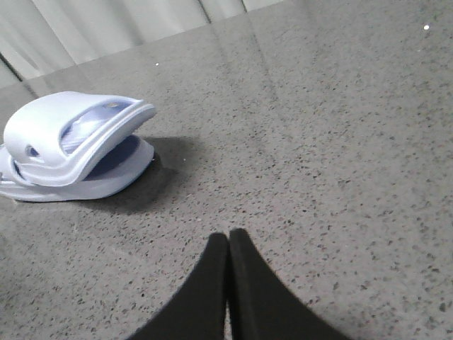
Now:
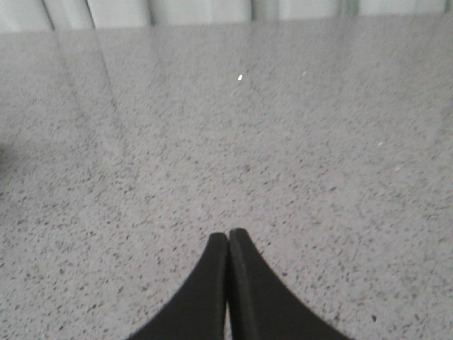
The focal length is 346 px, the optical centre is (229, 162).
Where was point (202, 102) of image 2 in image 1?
[383, 64]
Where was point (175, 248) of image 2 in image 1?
[388, 244]
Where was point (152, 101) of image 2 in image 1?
[322, 73]
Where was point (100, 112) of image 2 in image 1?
[270, 94]
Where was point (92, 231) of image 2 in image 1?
[289, 221]
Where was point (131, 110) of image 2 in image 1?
[301, 87]
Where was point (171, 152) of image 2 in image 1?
[357, 129]
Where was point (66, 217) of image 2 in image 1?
[260, 206]
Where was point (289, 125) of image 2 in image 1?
out of view
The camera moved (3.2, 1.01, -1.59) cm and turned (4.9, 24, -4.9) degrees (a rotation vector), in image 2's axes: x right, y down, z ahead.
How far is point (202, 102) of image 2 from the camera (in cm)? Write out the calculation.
In image 1: (383, 64)
Lens distortion: small
With the camera's turn undone = (383, 64) rotated by (-4.9, -24, 4.9) degrees = (233, 109)
Disparity in x = 233 - 202 = 31 px
Pixels from centre = 233 - 229 = 4 px
Depth = (focal length · move right - pixels from centre · move ahead) / disparity = (346 · 3.2 - 4 · (-1.59)) / 31 = (1107.2 - (-6.36)) / 31 = 1113.56 / 31 = 35.9 cm
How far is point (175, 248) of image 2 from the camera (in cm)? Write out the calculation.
In image 1: (388, 244)
Lens distortion: small
With the camera's turn undone = (388, 244) rotated by (-4.9, -24, 4.9) degrees = (227, 274)
Disparity in x = 227 - 175 = 52 px
Pixels from centre = 227 - 229 = -2 px
Depth = (focal length · move right - pixels from centre · move ahead) / disparity = (346 · 3.2 - (-2) · (-1.59)) / 52 = (1107.2 - 3.18) / 52 = 1104.02 / 52 = 21.2 cm
